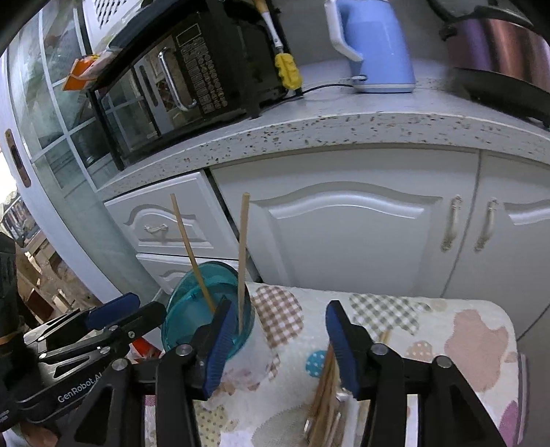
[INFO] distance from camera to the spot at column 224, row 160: 33.9 cm
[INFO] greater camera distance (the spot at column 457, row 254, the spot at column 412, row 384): the spot at column 457, row 254
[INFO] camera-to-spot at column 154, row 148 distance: 52.1 cm
